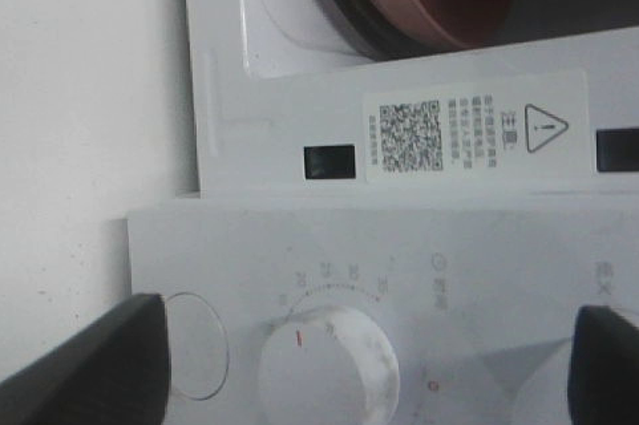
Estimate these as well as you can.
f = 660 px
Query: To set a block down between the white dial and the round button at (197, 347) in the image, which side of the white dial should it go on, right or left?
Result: left
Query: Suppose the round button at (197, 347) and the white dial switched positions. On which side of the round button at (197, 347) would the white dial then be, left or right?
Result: left
